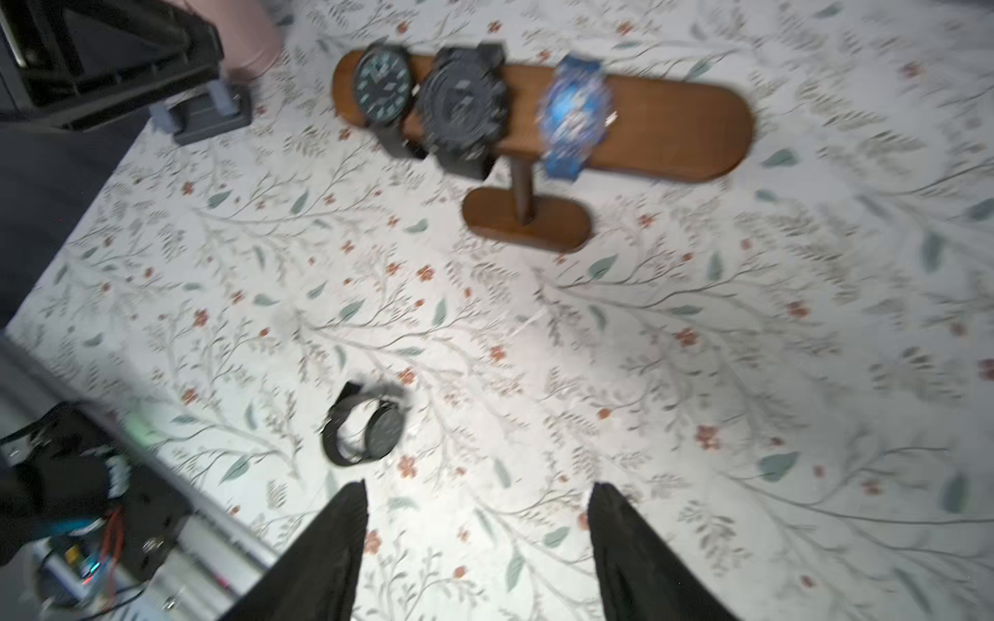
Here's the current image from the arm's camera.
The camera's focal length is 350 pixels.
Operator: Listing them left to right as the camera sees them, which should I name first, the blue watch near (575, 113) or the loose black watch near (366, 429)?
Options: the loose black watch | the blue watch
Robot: the loose black watch
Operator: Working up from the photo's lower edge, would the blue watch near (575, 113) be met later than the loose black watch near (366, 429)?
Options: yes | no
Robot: yes
